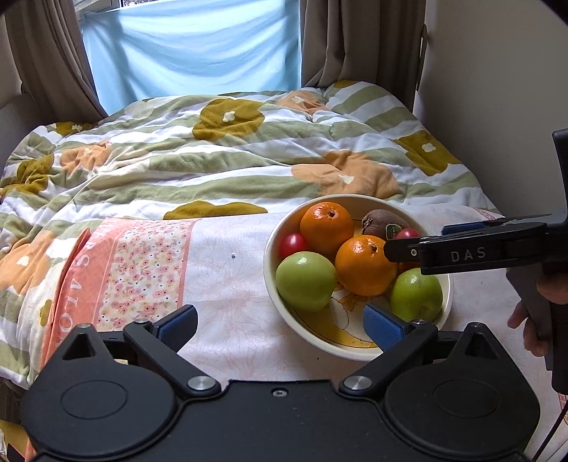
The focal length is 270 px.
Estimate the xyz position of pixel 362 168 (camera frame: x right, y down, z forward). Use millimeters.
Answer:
(225, -213, 672)

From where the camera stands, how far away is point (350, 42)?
32.81 inches

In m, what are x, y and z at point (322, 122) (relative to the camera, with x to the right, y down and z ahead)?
(0.146, -0.422, 0.819)

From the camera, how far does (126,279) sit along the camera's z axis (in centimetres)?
27.6

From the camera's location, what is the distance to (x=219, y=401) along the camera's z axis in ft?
0.18

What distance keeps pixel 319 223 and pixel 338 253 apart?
0.124ft

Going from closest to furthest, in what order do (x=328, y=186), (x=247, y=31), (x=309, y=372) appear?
(x=309, y=372), (x=328, y=186), (x=247, y=31)

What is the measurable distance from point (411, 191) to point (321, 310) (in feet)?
1.77

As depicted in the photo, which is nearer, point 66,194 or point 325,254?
point 325,254

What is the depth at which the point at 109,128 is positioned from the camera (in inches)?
36.64

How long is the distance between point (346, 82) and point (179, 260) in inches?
42.47

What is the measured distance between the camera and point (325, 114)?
2.941ft

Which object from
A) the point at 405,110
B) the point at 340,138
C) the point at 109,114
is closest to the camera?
the point at 340,138

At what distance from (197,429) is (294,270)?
0.593 feet

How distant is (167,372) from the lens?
0.212 ft

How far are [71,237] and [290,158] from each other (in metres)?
0.67

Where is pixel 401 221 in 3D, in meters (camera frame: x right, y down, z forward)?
(0.133, -0.027, 0.266)

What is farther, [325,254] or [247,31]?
[247,31]

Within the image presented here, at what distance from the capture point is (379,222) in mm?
264

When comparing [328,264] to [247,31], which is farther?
[247,31]

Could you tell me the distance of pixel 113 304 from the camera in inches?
10.02

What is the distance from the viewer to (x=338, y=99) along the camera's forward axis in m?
0.98

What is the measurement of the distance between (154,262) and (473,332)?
310 millimetres
